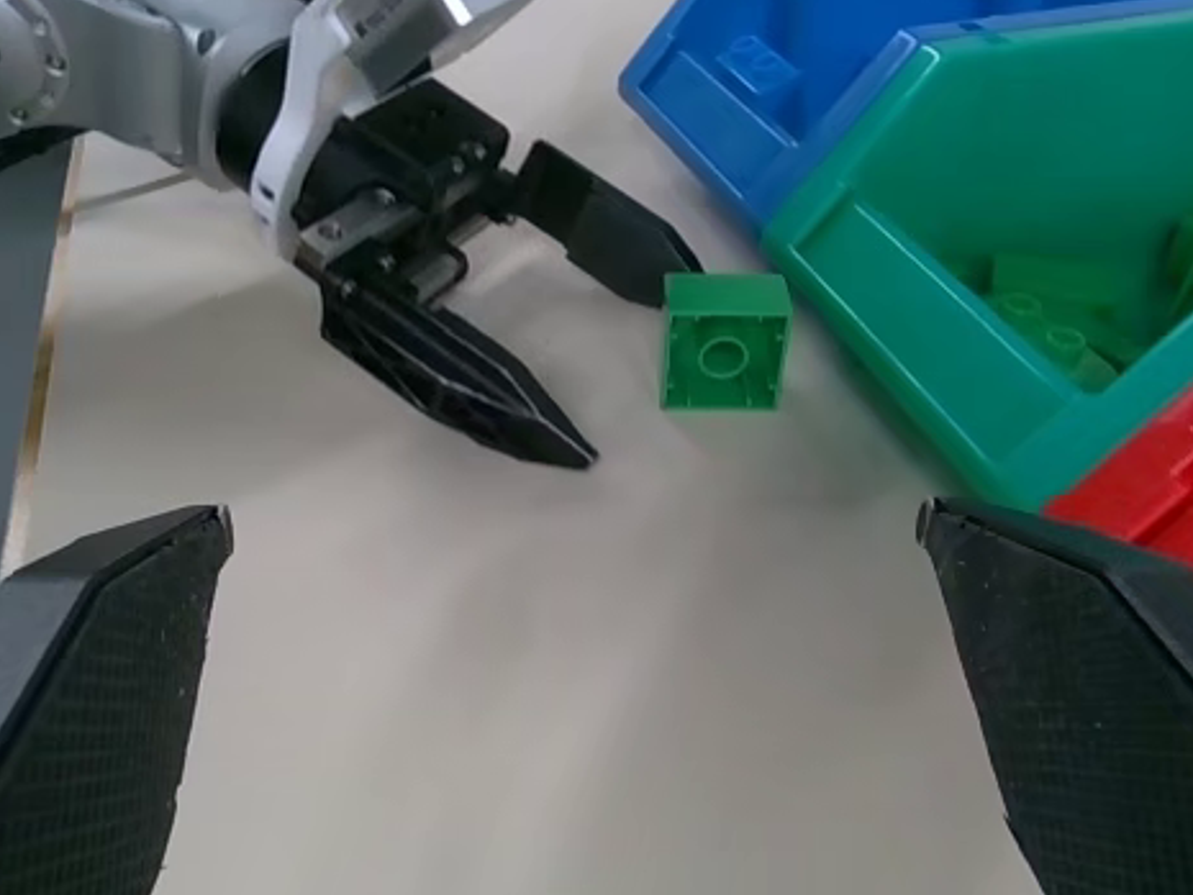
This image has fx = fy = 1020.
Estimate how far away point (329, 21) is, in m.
0.252
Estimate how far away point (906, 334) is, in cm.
25.2
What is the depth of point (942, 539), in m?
0.101
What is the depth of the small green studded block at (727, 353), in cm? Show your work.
Actual size ≈ 3.7 cm
Edge pixels: (727, 275), (727, 409)
Size in pixels = 409 − 275 = 134 px
Depth = focal length × actual size ÷ size in pixels = 1020 × 3.7 ÷ 134 = 28.2 cm
